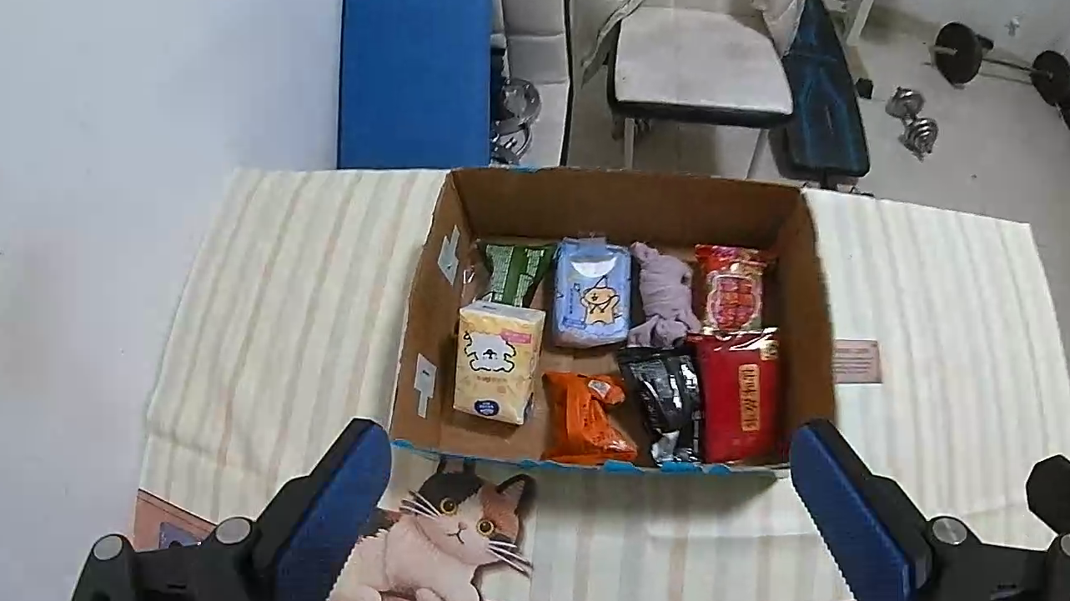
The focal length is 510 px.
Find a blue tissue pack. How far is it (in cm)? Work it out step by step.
Pixel: (590, 308)
Endpoints: (589, 346), (594, 238)
Apparent size = √((594 - 589)² + (346 - 238)²) = 108 px
True size ≈ 10.6 cm
Depth = focal length · true size / apparent size = 510 · 10.6 / 108 = 50.1 cm
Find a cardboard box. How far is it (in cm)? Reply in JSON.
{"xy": [669, 214], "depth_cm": 48.6}
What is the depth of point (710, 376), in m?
0.435
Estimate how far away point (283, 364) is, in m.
0.468
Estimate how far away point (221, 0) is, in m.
0.472
